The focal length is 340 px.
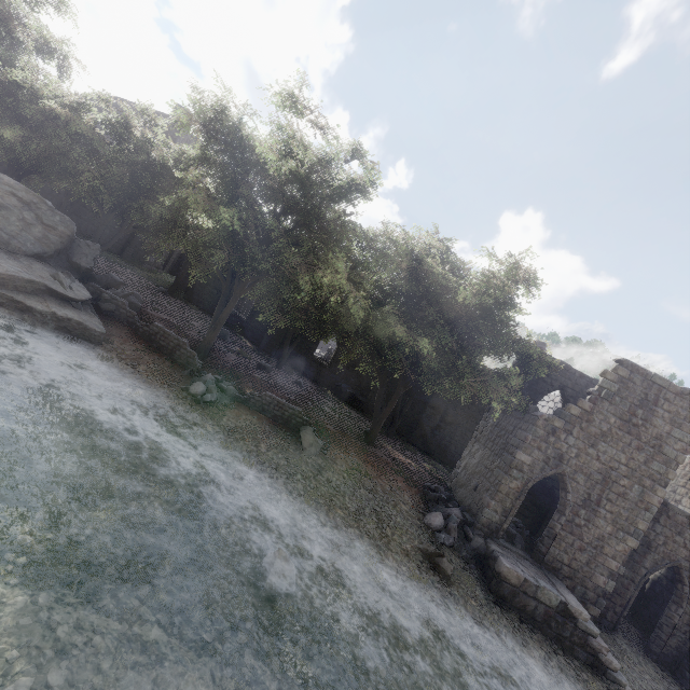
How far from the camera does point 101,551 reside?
22.4ft

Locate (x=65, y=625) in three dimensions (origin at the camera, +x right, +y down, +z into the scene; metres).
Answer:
(-4.45, 4.47, 5.49)

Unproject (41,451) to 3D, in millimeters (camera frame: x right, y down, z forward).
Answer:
(-7209, 2523, 8195)

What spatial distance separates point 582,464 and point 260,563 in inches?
553

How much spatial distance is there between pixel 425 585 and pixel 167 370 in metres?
12.2

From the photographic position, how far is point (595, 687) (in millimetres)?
11438

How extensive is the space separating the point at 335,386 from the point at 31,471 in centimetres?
2293

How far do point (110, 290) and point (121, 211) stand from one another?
228 inches

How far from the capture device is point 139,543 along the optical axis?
24.3 feet

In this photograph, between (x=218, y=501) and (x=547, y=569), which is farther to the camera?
(x=547, y=569)

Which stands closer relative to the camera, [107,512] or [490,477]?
[107,512]

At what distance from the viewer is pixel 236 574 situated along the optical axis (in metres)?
8.02

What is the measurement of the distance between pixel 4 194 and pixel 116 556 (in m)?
14.3

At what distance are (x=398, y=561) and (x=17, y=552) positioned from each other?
10.00 metres

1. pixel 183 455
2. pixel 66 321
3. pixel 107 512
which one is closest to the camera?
pixel 107 512

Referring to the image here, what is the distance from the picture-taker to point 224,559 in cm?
819

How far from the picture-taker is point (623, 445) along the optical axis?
588 inches

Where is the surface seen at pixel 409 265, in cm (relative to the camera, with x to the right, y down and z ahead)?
(285, -352, 1531)

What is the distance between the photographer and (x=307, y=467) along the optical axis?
43.8 feet

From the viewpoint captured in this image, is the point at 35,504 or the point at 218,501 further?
the point at 218,501

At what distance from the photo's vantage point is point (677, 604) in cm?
1550

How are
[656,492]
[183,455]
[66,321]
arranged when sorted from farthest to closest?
1. [656,492]
2. [66,321]
3. [183,455]

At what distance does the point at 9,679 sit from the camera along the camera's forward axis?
15.3 ft
